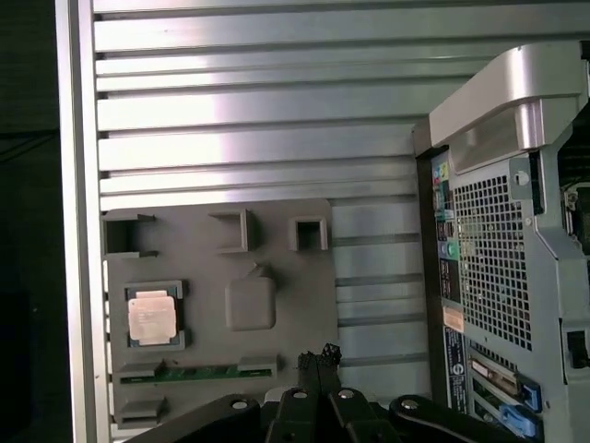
Looking at this photo, what's the depth of pixel (349,47)?
Answer: 14.4 in, roughly.
does the camera sit more than 30 in from pixel (88,125)
Answer: no
please estimate depth for pixel (425,137)
Answer: 12.7 in from the camera.
Q: distance between pixel (349,47) and pixel (425,137)?
Answer: 5.0 in or so.
how far past pixel (238,379) is pixel (31,70), depth-wise
Answer: Approximately 34.5 in.
